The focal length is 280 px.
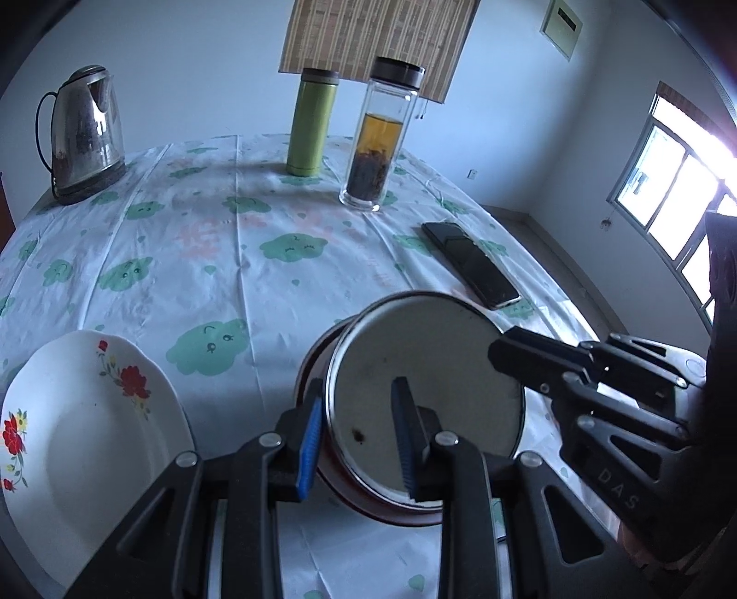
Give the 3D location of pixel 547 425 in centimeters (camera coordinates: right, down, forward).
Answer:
(18.5, 11.0, 21.8)

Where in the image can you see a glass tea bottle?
(373,152)

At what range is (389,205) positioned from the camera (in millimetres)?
409

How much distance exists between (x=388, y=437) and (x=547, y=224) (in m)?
3.46

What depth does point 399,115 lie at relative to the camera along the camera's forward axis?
0.28 meters

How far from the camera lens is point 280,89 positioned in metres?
1.19

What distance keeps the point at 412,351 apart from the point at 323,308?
0.11m

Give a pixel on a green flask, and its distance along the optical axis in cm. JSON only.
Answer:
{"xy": [311, 129], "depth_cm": 36.2}

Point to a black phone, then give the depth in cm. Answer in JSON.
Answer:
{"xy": [470, 262], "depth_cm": 34.7}

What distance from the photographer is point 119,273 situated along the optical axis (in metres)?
0.21

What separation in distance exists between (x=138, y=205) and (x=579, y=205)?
11.274 feet

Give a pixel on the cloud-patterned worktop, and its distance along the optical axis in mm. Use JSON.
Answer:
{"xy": [184, 258], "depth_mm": 244}

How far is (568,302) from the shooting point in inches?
14.84

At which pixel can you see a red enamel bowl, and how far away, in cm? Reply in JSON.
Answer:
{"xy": [368, 502], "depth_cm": 10.0}

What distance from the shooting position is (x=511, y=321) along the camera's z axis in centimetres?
29.9

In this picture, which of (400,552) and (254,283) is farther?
(254,283)

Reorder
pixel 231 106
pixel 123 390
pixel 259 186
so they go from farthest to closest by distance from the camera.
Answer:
pixel 231 106, pixel 259 186, pixel 123 390

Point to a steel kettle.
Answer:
[83, 129]

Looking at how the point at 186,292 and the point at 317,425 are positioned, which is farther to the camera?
the point at 186,292

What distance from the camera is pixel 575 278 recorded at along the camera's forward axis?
2.37 meters

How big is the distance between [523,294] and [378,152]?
276 mm

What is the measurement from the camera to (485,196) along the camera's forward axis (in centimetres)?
240.5

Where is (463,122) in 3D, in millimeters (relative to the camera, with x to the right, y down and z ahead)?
(809, -1506, 1717)
